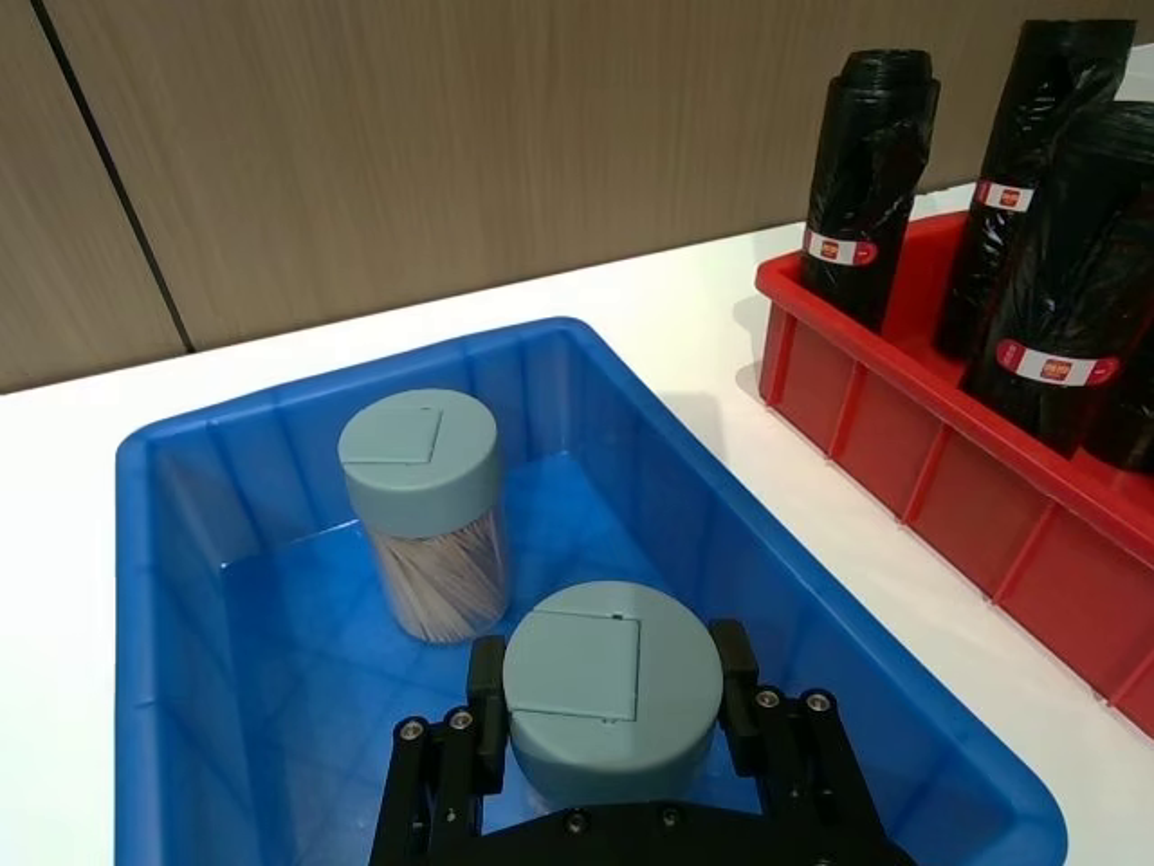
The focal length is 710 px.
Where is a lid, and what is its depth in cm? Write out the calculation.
Position in the image: (419, 450)
Edge pixels: (347, 478), (495, 448)
Size in pixels = sqrt((495 - 347)^2 + (478 - 448)^2) = 151 px
Real size ≈ 4.3 cm
Distance = focal length * real size / size in pixels = 710 * 4.3 / 151 = 20.2 cm
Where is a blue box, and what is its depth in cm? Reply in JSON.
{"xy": [271, 675], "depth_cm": 24.4}
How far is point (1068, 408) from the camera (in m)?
0.234
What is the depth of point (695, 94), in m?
0.462
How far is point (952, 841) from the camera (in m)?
0.162
